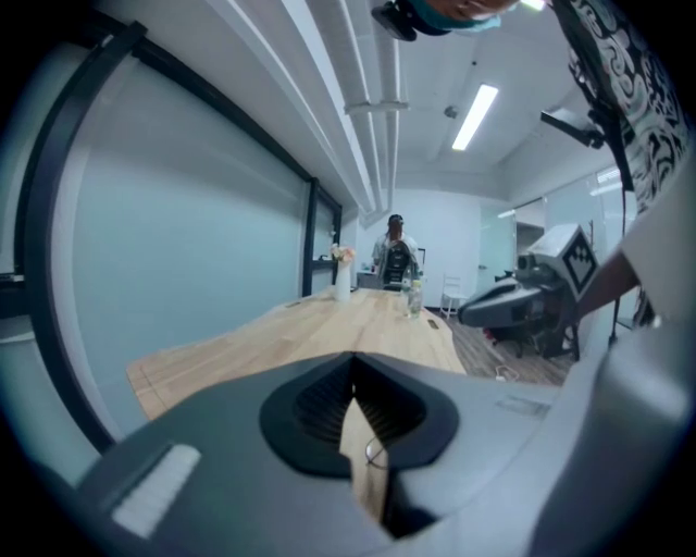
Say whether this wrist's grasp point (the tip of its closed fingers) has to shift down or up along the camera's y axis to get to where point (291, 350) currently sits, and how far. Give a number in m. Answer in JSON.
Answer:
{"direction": "down", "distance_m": 0.156}

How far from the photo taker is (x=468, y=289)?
3.112m

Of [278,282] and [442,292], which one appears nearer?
[278,282]

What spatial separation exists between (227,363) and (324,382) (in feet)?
1.260

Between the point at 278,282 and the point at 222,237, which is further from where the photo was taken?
the point at 278,282

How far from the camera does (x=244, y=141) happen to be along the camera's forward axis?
53.7 cm

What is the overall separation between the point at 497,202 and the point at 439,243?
5.429 feet

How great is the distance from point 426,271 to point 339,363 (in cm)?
358.5

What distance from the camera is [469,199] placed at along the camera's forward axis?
112.77 inches

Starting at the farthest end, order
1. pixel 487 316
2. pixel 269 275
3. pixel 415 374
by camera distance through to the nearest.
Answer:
pixel 269 275
pixel 487 316
pixel 415 374

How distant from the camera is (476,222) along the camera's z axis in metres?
2.890

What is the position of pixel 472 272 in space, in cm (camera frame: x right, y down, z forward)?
(258.3, -3.2, 304.0)

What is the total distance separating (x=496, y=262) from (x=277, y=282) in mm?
4053

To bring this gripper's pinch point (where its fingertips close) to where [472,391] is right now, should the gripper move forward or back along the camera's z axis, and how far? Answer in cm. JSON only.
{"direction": "back", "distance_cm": 6.3}

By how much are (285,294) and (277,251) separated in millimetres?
280

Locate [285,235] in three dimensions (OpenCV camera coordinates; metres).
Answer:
(-0.408, -0.241, 0.974)

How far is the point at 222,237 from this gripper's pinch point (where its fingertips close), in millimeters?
712

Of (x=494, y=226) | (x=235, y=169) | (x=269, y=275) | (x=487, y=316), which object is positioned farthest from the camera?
(x=494, y=226)

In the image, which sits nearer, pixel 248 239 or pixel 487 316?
pixel 487 316

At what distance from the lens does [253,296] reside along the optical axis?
0.750 m

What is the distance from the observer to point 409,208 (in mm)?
3210

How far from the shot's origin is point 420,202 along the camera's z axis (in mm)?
3141

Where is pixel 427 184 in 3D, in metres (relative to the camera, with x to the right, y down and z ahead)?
(1.602, -1.869, 3.001)

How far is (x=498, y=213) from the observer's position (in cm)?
272.0

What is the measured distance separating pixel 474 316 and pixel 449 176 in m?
3.926

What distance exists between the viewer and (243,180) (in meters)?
0.597

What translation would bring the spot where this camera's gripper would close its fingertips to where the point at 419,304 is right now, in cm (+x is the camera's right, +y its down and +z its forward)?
(30.7, 8.5, 61.1)
